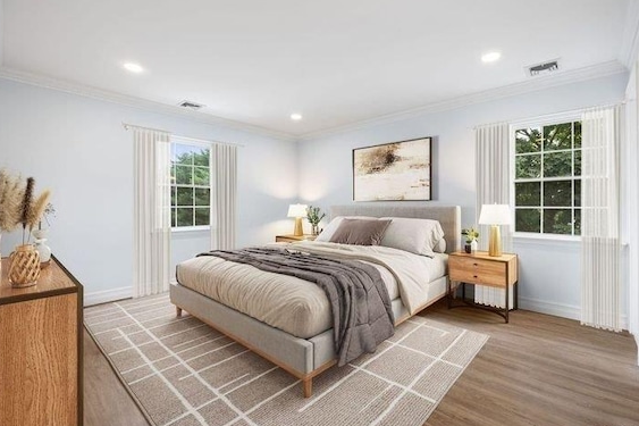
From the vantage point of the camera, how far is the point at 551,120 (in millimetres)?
3435

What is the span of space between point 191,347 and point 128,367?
0.46 m

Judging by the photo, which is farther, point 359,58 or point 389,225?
point 389,225

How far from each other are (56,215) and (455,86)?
473 cm

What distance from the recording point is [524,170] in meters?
3.69

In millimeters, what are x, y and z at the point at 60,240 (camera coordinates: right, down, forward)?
(-2893, 298, 3578)

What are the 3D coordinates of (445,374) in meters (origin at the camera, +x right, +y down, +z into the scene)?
(0.90, 1.15, 2.31)

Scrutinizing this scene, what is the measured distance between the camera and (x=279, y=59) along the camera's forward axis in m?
2.94

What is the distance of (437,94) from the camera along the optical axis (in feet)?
12.7

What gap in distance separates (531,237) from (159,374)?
3869mm

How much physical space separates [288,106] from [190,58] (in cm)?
159

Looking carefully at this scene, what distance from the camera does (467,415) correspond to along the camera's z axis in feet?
6.20

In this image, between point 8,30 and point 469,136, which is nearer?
point 8,30

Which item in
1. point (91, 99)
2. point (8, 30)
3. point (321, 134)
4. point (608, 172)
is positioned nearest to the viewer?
point (8, 30)

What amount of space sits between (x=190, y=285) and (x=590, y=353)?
3.55 meters

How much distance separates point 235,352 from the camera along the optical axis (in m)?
2.64

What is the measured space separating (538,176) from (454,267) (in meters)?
1.43

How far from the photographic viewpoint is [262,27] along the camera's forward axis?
7.92 feet

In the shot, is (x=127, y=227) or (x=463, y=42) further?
(x=127, y=227)

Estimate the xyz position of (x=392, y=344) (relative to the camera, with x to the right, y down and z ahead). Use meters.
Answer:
(0.63, 1.13, 2.77)

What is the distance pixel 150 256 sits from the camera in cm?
423

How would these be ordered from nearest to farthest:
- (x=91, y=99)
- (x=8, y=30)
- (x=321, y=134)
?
1. (x=8, y=30)
2. (x=91, y=99)
3. (x=321, y=134)

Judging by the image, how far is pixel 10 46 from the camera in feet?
8.86
